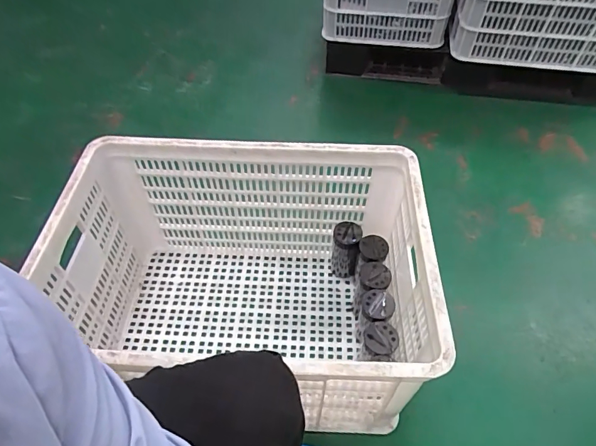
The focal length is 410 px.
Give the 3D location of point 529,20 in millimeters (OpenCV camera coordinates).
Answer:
(603, -530, 1081)

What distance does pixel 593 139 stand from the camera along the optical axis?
1190 millimetres

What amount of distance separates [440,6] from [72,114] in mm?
1085

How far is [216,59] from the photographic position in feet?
4.889

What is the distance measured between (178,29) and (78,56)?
0.392m

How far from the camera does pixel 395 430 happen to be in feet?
2.590

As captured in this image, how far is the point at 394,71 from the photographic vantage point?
4.477ft

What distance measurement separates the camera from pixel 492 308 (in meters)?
0.913

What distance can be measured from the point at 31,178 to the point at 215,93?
0.592 metres

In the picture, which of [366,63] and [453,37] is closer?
[453,37]

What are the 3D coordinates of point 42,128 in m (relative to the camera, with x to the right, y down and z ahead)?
(-0.742, -0.275, 1.205)

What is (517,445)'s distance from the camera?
2.538 feet

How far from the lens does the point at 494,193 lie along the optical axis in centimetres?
111.9

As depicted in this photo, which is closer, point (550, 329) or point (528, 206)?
point (550, 329)

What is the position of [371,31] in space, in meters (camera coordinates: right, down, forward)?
(0.218, -0.573, 1.237)

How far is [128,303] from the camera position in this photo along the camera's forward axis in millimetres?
889

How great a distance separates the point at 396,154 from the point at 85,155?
53.8cm

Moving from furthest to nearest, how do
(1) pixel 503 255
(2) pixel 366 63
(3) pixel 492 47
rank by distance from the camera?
1. (2) pixel 366 63
2. (3) pixel 492 47
3. (1) pixel 503 255

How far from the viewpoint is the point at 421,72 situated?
1350 mm

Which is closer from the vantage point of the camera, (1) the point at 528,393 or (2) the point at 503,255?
(1) the point at 528,393

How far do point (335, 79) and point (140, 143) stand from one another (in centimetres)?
77.4

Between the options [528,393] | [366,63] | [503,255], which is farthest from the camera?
[366,63]

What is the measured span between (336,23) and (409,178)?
0.708 metres
